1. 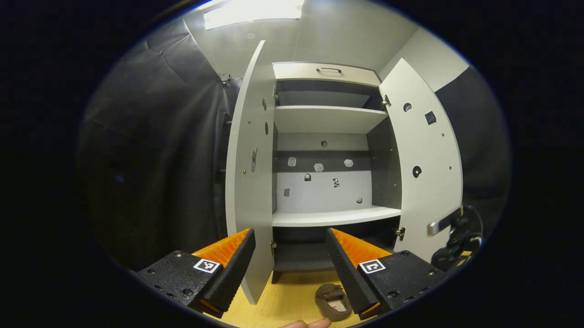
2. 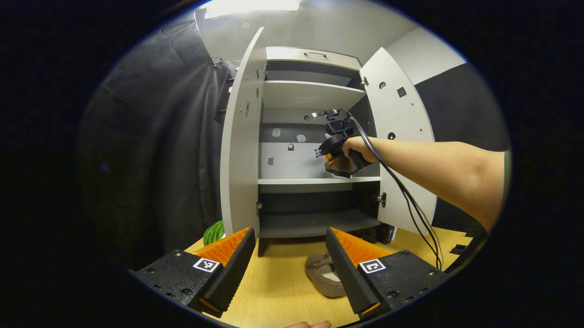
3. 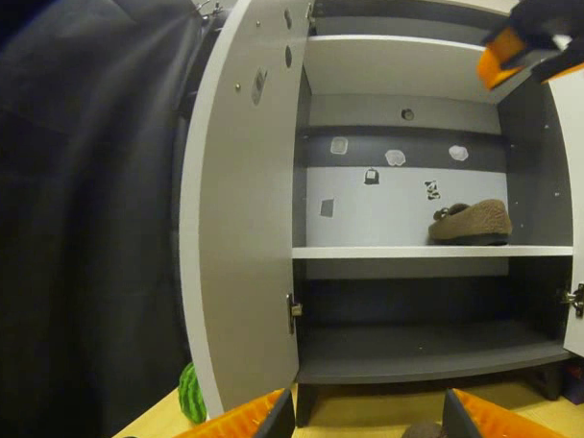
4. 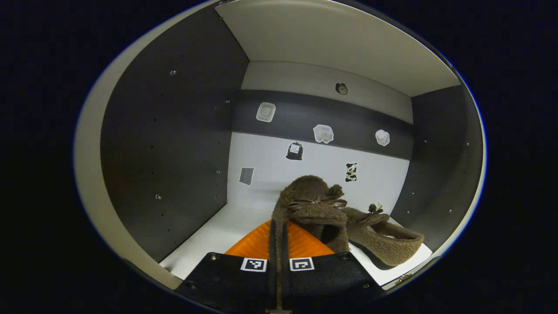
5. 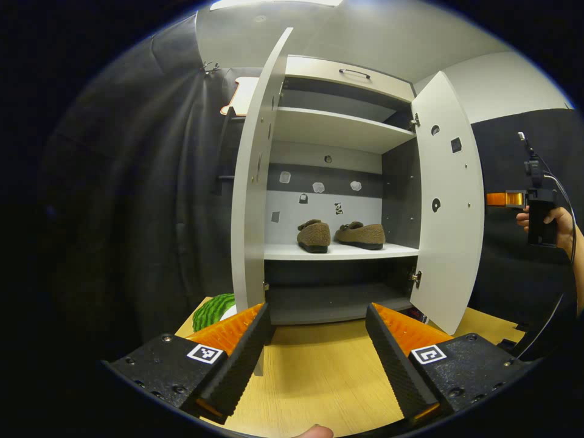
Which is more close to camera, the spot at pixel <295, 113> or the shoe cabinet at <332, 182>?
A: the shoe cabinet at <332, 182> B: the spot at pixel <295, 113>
B: the spot at pixel <295, 113>
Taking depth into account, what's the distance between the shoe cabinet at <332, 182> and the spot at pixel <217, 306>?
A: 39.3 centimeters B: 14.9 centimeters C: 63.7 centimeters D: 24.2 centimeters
C: 63.7 centimeters
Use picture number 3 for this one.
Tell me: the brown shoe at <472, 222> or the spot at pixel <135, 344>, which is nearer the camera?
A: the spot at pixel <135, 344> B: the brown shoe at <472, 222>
B: the brown shoe at <472, 222>
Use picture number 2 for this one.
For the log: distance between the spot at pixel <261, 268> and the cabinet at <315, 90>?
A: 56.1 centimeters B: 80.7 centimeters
B: 80.7 centimeters
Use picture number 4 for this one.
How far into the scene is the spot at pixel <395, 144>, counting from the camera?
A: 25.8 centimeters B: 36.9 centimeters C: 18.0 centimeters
A: 25.8 centimeters
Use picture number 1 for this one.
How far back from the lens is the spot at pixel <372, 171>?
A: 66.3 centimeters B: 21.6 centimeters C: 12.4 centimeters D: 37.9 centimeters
A: 66.3 centimeters
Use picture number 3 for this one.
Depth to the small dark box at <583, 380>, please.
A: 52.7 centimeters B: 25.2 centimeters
B: 25.2 centimeters
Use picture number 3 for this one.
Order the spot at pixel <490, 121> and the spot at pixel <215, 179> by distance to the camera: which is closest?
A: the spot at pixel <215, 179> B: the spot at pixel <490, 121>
A: the spot at pixel <215, 179>
